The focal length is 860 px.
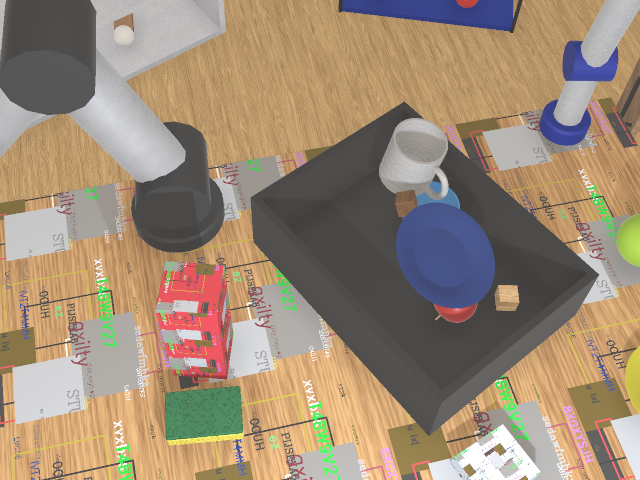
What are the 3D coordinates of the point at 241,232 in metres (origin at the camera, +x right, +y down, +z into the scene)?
(-0.123, -0.012, 1.344)

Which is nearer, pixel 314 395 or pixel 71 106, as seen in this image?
pixel 71 106

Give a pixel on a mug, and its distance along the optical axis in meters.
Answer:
(420, 148), 1.301 meters

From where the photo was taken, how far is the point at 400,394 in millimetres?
1174

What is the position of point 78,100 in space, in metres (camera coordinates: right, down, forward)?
(-0.290, -0.167, 1.028)

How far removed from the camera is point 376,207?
1.373 meters

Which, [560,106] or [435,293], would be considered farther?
[560,106]

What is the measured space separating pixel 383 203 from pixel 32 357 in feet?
1.906

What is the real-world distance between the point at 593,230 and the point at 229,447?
0.664 metres

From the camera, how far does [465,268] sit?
3.981 feet

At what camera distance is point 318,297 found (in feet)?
4.035

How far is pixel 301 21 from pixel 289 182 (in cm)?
139.7

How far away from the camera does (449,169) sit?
52.02 inches

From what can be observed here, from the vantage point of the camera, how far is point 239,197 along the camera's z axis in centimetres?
138.0

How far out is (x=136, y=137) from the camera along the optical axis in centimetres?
113.5

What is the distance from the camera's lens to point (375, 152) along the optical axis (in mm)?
1371

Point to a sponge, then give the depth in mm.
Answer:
[203,415], 1151 mm

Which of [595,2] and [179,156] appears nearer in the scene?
[179,156]

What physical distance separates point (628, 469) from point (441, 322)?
1.054ft
